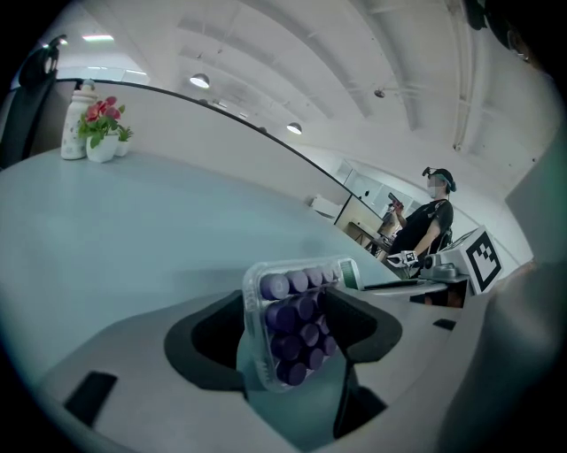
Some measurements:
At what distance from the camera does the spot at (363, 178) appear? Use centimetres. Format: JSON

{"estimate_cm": 469.8}

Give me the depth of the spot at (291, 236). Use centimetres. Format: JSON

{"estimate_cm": 33.9}

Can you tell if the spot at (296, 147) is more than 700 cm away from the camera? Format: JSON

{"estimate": false}

